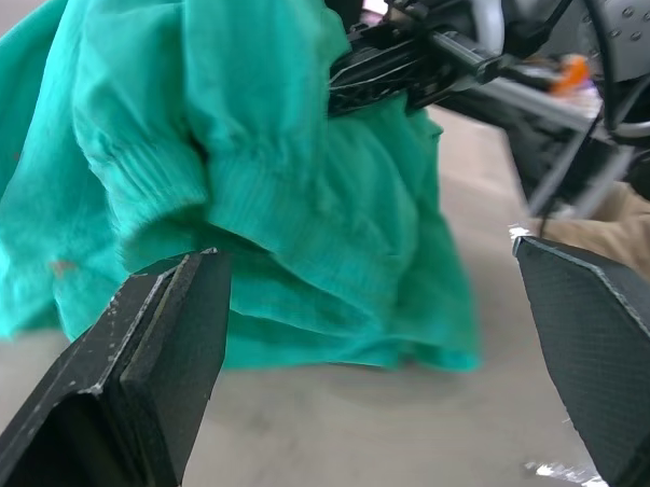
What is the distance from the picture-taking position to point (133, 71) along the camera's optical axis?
0.377ft

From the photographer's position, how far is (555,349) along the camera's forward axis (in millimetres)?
84

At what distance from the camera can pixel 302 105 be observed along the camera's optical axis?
0.124 metres

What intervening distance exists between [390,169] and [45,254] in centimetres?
13.9

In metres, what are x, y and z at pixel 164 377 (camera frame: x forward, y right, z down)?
(0.062, -0.023, 0.019)

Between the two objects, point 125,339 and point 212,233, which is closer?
point 125,339

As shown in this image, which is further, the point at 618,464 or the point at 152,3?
the point at 152,3

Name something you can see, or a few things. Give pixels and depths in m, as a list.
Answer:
- gathered waistband (244, 195): 0.124 m

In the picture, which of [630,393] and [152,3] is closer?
[630,393]

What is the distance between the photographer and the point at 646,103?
222 millimetres

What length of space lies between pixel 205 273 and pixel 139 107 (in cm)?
6.2

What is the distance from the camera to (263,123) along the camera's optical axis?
0.123 m

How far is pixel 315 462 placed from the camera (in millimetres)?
170

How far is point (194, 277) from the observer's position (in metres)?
0.074

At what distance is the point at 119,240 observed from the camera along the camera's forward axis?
0.389 feet

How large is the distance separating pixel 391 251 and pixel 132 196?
0.105m

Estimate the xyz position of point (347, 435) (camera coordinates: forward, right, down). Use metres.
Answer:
(0.182, 0.010, 0.082)

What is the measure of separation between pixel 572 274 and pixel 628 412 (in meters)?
0.025
